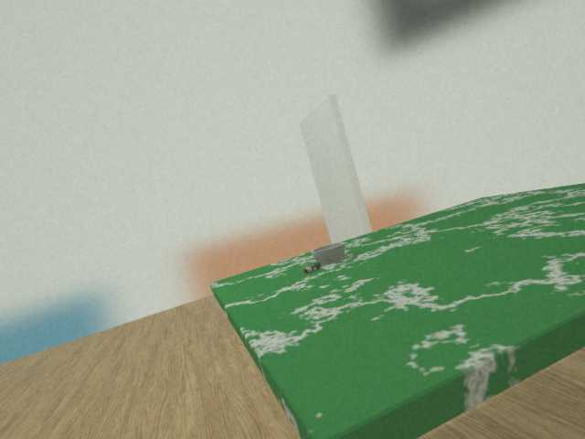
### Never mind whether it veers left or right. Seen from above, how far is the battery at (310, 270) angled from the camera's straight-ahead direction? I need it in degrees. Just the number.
41

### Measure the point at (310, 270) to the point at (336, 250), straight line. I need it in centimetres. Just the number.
9

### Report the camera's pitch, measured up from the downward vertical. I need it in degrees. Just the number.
88

